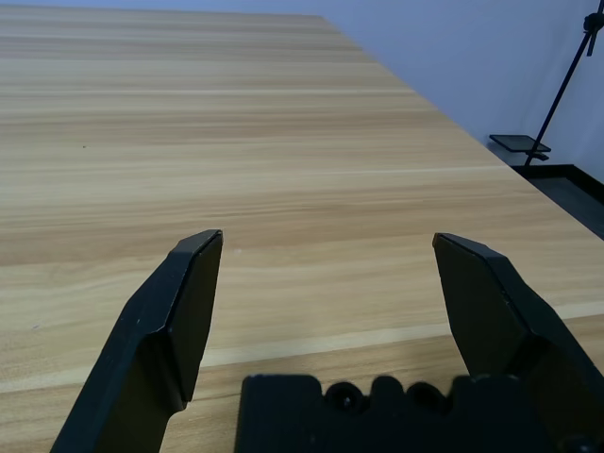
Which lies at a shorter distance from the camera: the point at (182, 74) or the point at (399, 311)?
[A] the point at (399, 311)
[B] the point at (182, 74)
A

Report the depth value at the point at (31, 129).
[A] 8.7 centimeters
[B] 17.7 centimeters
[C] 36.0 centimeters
C

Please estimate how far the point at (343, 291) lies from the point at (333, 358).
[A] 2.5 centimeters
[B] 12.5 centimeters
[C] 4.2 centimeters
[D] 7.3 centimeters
C

